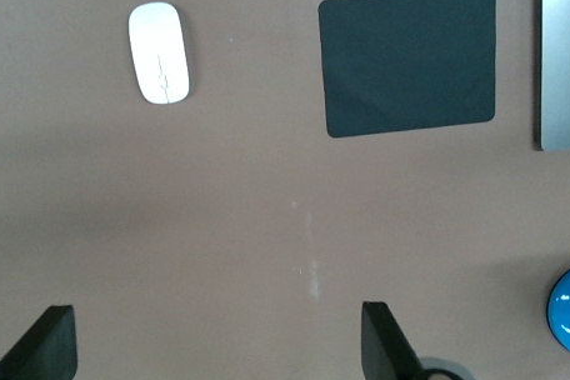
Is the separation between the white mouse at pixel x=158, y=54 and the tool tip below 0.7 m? yes
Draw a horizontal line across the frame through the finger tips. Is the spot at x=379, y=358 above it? no
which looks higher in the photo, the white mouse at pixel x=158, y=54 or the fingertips the white mouse at pixel x=158, y=54
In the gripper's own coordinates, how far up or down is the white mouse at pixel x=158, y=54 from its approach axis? up: 0.112 m
